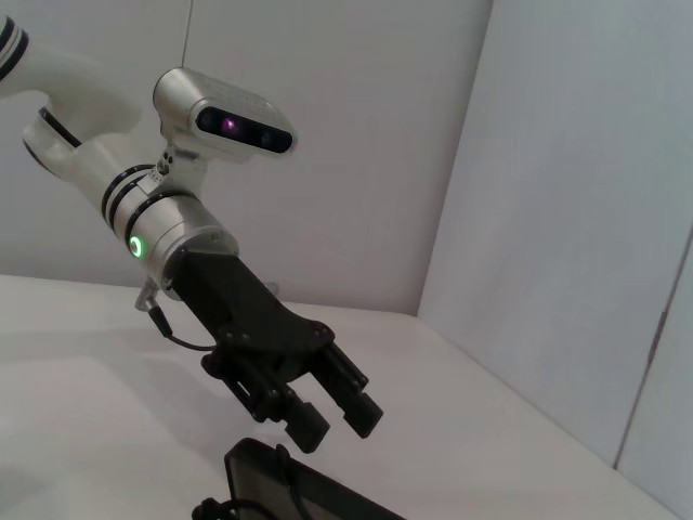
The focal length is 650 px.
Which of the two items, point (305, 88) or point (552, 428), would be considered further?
point (305, 88)

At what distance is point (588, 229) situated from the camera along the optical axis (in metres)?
0.649

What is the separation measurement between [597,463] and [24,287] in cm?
59.3

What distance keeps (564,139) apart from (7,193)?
607 millimetres

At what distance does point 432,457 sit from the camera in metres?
0.547

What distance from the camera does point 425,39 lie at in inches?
32.74

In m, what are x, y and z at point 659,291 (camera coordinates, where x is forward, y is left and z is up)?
(0.570, -0.264, -0.025)

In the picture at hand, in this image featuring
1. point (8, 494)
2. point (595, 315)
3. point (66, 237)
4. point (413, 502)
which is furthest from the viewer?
point (66, 237)

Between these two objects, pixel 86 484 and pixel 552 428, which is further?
pixel 552 428

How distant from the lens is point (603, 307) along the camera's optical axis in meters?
0.623

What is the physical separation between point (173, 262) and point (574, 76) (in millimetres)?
485

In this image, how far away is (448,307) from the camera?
0.849 metres

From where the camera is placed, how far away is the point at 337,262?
87.2 cm

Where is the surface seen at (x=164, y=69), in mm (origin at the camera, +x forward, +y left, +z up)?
(746, 214, 217)

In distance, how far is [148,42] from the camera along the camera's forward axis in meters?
0.731

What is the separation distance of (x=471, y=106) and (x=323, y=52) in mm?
206

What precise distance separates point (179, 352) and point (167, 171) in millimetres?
251

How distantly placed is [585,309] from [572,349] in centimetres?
4.3

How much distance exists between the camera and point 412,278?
0.914 meters

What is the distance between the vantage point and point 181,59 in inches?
29.40

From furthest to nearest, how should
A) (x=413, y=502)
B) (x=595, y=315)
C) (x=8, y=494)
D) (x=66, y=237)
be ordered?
(x=66, y=237) → (x=595, y=315) → (x=413, y=502) → (x=8, y=494)

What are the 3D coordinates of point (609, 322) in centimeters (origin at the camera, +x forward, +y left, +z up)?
(61.6, -23.8, -5.6)
